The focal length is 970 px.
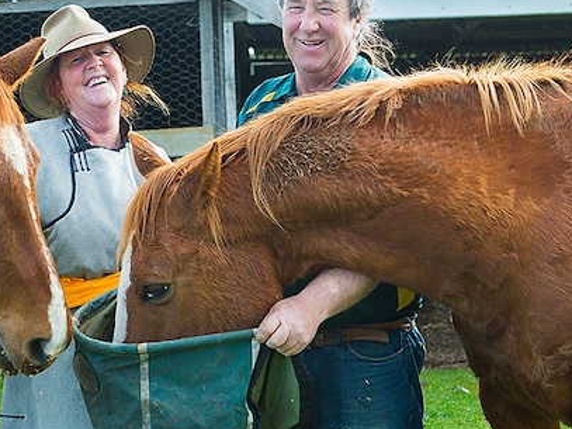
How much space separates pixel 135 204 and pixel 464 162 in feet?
2.63

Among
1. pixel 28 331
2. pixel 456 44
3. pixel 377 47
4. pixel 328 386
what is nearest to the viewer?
pixel 28 331

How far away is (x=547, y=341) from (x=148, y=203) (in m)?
1.02

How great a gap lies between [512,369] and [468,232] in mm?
396

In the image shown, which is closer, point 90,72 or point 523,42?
point 90,72

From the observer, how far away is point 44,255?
224 centimetres

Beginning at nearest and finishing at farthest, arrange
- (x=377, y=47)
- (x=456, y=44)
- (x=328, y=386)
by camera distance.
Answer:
(x=328, y=386), (x=377, y=47), (x=456, y=44)

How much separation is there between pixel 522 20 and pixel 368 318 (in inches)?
262

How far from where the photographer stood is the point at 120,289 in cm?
229

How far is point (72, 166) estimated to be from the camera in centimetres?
264

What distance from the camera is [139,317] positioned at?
7.44ft

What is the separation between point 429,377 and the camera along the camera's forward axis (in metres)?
7.89

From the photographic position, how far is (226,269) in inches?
90.0

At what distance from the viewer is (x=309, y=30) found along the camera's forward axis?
8.75ft

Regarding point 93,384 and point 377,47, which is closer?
point 93,384

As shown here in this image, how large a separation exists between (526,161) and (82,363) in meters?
1.20

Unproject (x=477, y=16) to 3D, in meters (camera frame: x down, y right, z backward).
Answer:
(-1.56, 1.50, -7.74)

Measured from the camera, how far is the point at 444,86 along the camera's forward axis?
2.50 metres

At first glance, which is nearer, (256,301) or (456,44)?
(256,301)

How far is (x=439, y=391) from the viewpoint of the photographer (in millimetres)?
7320

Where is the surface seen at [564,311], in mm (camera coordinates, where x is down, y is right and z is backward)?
(231, 661, -2374)

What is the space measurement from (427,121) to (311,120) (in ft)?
0.96

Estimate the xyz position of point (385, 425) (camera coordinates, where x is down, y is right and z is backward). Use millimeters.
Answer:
(548, 257, -2558)
